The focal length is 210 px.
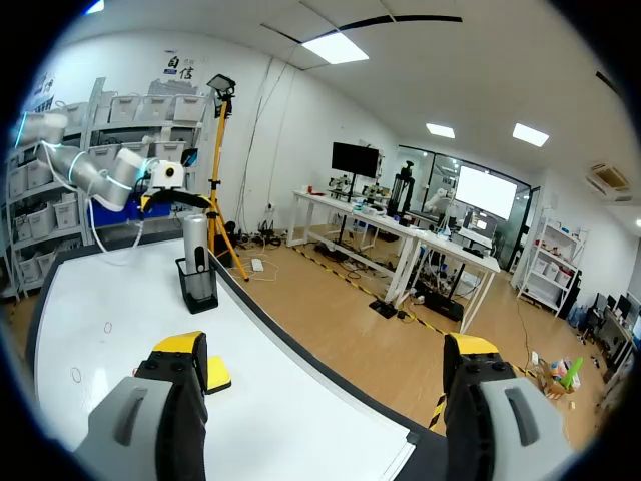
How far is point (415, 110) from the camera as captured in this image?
3.180 metres

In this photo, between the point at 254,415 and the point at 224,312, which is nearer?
the point at 254,415

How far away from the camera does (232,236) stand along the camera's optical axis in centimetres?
224.9

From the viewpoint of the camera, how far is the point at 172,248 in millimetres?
589

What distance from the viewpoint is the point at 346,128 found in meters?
3.607

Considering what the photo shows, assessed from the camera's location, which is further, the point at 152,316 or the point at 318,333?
the point at 318,333

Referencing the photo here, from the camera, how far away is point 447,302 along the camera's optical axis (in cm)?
201.8

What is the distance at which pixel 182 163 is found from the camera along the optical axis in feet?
4.919

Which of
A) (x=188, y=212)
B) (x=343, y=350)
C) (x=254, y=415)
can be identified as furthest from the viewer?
(x=188, y=212)

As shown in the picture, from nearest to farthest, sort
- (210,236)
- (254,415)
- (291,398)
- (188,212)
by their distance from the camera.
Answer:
(254,415)
(291,398)
(188,212)
(210,236)

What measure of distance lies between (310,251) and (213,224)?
4.507 feet

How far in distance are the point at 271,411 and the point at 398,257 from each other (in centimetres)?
330.9

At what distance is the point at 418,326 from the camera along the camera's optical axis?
1667mm

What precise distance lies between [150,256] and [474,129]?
4.636 metres

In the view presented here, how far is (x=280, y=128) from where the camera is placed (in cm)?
263.7

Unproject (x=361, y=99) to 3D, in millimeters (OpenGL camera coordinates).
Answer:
(698, 2873, -3410)

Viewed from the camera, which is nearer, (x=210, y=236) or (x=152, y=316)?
(x=152, y=316)

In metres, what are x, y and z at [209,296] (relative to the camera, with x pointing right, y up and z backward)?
(-0.245, -0.107, -0.390)

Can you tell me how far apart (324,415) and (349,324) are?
1.423 meters

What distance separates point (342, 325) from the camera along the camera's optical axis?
156.9 cm

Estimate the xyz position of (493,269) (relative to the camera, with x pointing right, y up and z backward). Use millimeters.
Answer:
(1281, -181, -1233)

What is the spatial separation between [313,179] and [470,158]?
4095 millimetres

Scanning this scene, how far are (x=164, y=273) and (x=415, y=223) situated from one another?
2.665 meters
